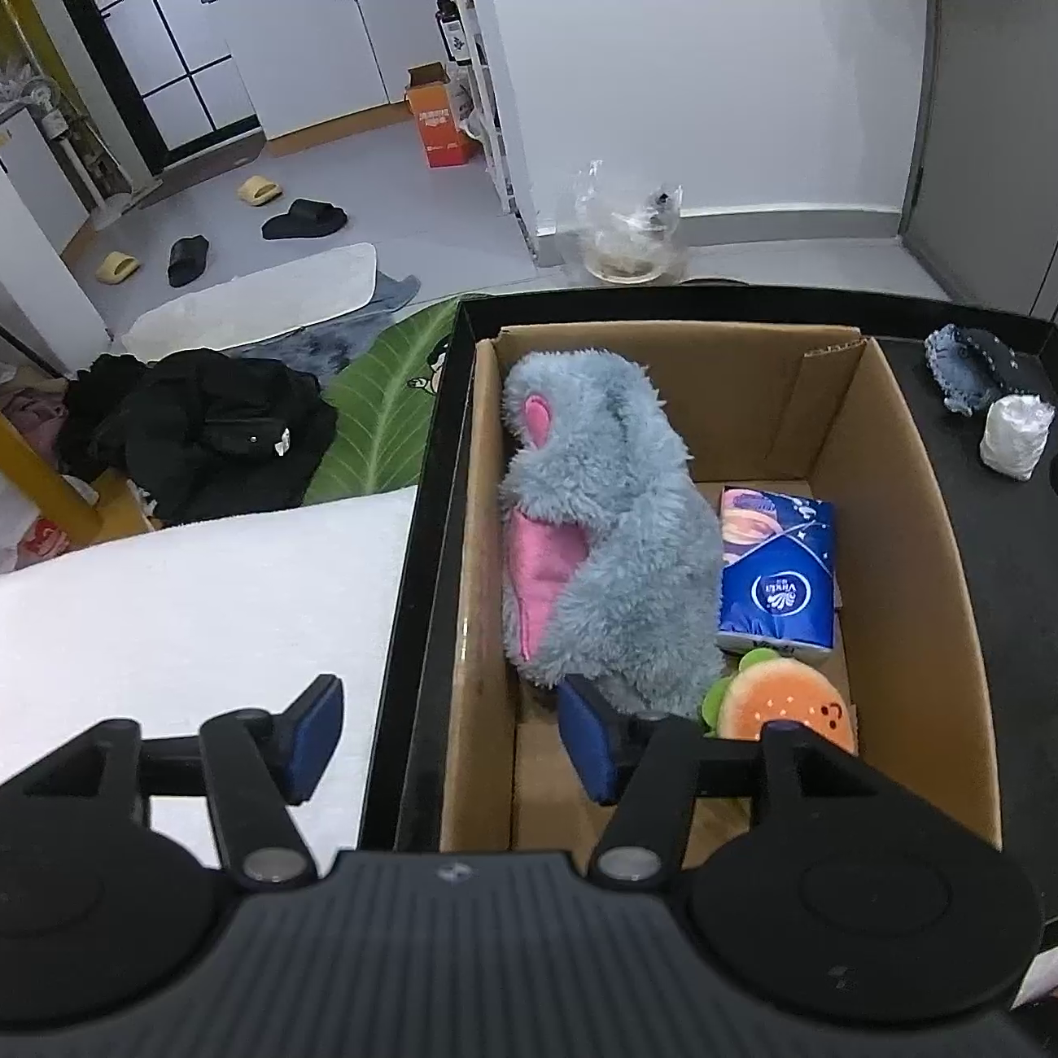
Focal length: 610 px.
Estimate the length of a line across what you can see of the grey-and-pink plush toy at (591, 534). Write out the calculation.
True span ≈ 7.2 cm
Edge pixels: (503, 537), (720, 532)
Span in the image = √((720 − 503)² + (537 − 532)²) = 217 px
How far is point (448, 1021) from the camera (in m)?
0.04
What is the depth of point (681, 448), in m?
0.17
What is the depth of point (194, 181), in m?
2.00
